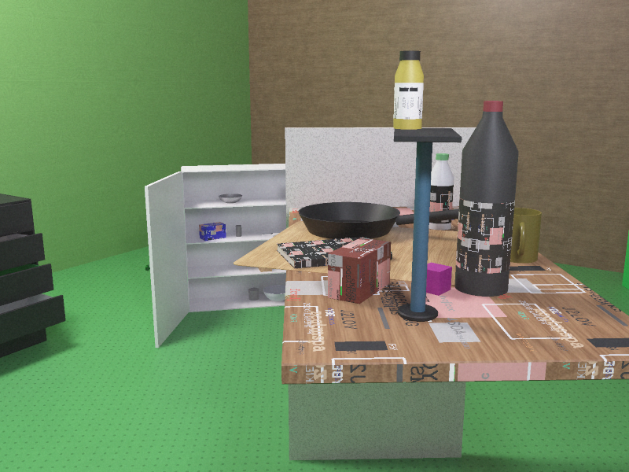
Q: How far from the camera would you say the bottle seen at (487, 206) is? Tell me briefly.
A: 39 inches or so.
Q: I'm trying to tell which is farther from the camera, the pan seen at (359, 215) or the surface at (524, 243). Tell me briefly.
A: Looks like the pan seen at (359, 215).
Q: From where this photo was taken, how far away is the box seen at (358, 270)? Tell me briefly.
A: It's roughly 38 inches from the lens.
Q: how much deeper in the frame is the surface at (551, 396) than the surface at (508, 173)
Tell me briefly.
A: The surface at (551, 396) is farther by 54 inches.
Q: Please determine whether the surface at (326, 381) is closer to the camera than the surface at (516, 253).
A: yep
